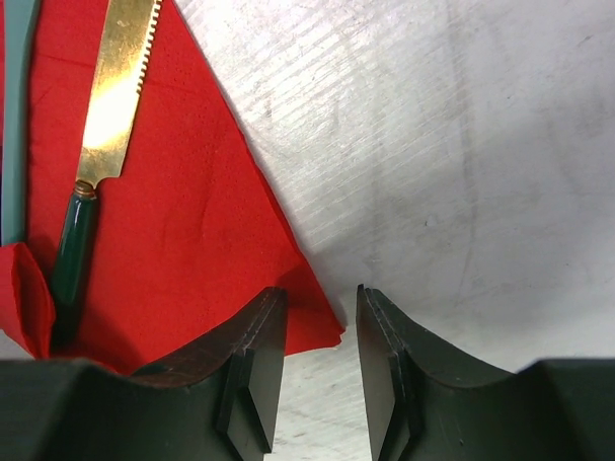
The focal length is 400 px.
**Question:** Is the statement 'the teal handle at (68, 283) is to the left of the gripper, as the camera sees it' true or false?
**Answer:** True.

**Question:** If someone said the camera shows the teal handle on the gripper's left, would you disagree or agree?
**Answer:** Agree.

